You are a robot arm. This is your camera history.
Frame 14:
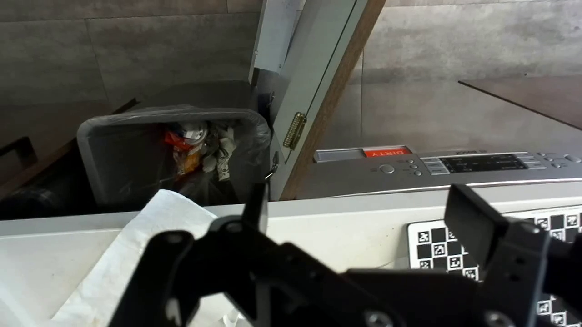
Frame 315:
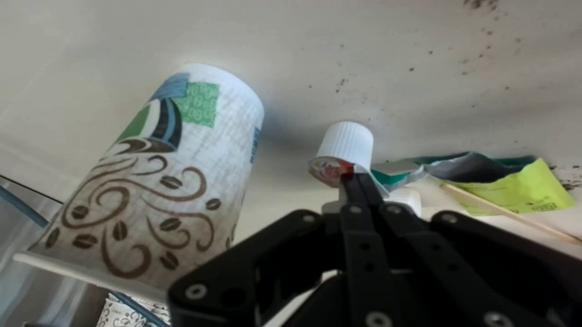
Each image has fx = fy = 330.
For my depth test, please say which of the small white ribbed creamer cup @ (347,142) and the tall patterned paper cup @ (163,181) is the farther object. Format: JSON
{"result": "small white ribbed creamer cup"}

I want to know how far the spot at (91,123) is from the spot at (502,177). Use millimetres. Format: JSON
{"result_mm": 300}

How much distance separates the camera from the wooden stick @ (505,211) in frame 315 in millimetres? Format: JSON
{"result_mm": 203}

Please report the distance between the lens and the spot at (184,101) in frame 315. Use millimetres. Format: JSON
{"result_mm": 160}

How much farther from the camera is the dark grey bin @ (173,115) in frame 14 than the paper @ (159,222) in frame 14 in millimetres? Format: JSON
{"result_mm": 269}

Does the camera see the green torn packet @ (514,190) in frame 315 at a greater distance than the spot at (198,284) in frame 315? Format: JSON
{"result": true}

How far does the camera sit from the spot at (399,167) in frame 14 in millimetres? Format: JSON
{"result_mm": 577}

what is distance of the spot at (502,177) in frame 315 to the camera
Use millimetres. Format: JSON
{"result_mm": 172}

